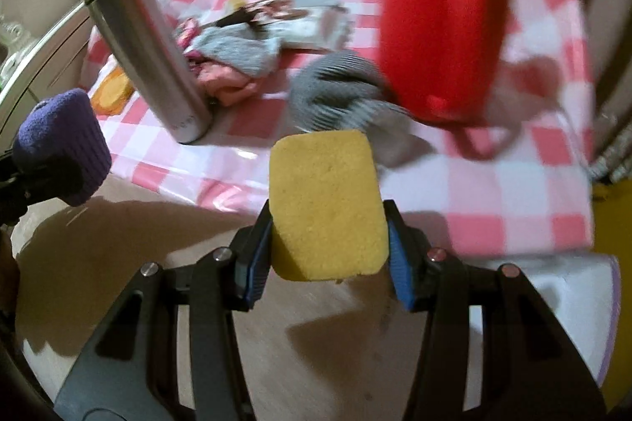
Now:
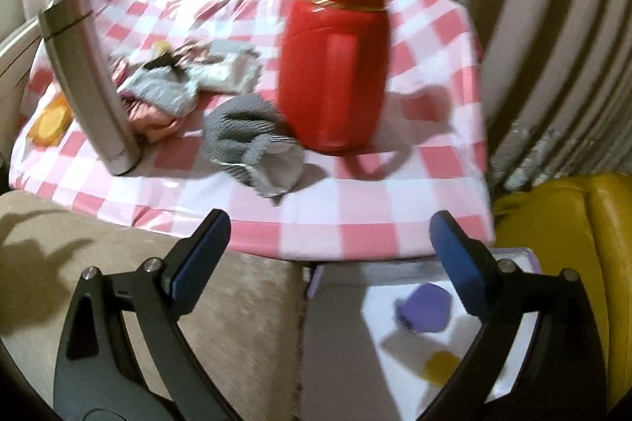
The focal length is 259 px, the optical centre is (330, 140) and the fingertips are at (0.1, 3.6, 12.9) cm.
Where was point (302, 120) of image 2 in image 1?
[409, 83]
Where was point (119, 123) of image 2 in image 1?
[185, 86]
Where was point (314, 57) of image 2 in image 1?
[426, 7]
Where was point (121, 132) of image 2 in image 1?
[188, 96]
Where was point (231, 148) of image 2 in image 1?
[323, 114]
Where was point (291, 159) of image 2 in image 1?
[394, 129]
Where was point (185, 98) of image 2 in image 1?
[265, 56]
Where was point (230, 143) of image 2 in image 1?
[321, 107]
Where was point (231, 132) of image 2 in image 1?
[324, 95]
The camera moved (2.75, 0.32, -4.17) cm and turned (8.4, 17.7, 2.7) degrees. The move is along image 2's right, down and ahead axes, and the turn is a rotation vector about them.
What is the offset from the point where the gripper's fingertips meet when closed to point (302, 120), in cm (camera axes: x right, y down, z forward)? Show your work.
In image 1: (409, 83)
Lens distortion: too large to triangulate
Estimated depth ≈ 27.3 cm
Right of the camera = (x - centre x) · depth / focal length = (302 - 330) · 27.3 / 259 = -3.0 cm
Down from the camera = (y - centre y) · depth / focal length = (120 - 140) · 27.3 / 259 = -2.1 cm
Offset = (right, down, depth) - fingertips = (-3.0, -2.1, 27.3) - (0.1, 3.6, 12.9) = (-3.1, -5.7, 14.4) cm
Is that point where the fingertips would close? no
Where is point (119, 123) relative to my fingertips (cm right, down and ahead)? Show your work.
In image 1: (185, 86)
Lens distortion: too large to triangulate
Estimated depth ≈ 21.4 cm
Right of the camera ≈ -23.4 cm
Down from the camera ≈ -1.9 cm
Offset = (right, down, depth) - fingertips = (-23.4, -1.9, 21.4) - (0.1, 3.6, 12.9) = (-23.5, -5.5, 8.5) cm
Is that point where the fingertips would close? no
